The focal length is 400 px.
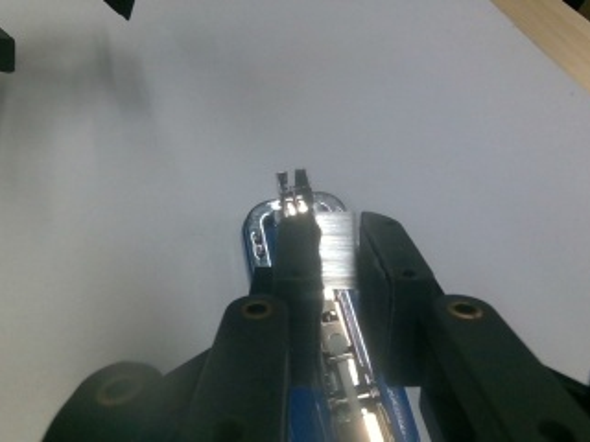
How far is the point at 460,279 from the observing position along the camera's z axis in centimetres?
20.0

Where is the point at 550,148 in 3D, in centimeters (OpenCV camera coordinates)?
(16.1, -4.6, 24.9)

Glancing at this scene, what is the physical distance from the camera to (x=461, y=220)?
221 millimetres

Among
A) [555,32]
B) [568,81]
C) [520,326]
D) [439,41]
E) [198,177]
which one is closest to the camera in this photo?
[520,326]

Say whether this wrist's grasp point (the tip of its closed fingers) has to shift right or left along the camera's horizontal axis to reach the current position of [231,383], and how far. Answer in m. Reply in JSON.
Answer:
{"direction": "left", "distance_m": 0.019}

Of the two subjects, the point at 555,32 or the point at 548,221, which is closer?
the point at 548,221

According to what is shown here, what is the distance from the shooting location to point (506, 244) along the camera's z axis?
211 millimetres

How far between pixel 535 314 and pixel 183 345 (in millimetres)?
166

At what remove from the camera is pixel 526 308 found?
0.19 meters

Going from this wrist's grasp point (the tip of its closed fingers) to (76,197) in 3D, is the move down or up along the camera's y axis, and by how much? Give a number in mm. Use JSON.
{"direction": "up", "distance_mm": 20}

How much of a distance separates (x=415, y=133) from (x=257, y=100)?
0.11 meters

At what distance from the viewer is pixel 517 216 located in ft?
0.72

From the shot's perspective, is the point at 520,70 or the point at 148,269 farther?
the point at 520,70

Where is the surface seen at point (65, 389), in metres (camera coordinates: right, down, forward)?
(-0.101, 0.074, 0.176)

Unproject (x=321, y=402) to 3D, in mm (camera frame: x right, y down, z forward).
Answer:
(10, 66, 145)

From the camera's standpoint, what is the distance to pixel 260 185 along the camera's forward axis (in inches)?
9.48

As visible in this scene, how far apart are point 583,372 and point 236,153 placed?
213 mm

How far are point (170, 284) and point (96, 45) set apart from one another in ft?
0.82

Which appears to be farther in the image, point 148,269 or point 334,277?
point 148,269

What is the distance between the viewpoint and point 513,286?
0.20m

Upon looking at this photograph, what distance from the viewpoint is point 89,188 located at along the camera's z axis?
244 millimetres

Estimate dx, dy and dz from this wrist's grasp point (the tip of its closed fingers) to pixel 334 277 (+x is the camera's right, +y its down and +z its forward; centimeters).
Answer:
(-0.2, 0.6, -2.4)

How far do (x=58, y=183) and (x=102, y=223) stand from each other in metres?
0.05

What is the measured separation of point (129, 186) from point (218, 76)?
11.7 centimetres

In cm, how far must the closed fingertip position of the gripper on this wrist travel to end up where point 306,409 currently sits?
7.5

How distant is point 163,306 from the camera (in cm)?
19.7

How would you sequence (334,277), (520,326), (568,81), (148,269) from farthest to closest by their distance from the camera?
(568,81) > (148,269) > (520,326) > (334,277)
